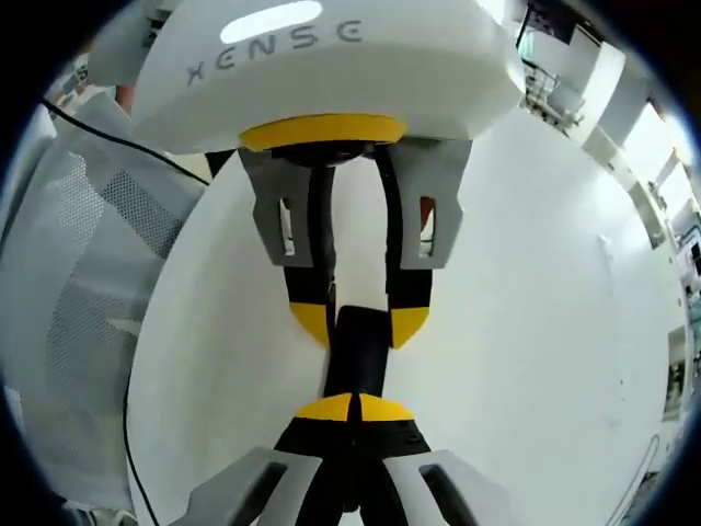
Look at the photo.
- Judging from the image, how far is the remote at (359, 362) from point (457, 316)? Use meters. Round it.
= 0.09
- Looking at this photo, what's the depth of point (418, 144)? Use meters. Round it.
= 0.07
- Where along the depth axis is point (493, 378), counting from the camera? Use meters. Round it.
= 0.15
- Need to know how much deeper point (186, 242) is than the remote at (359, 362). Use meters. Round it.
= 0.06
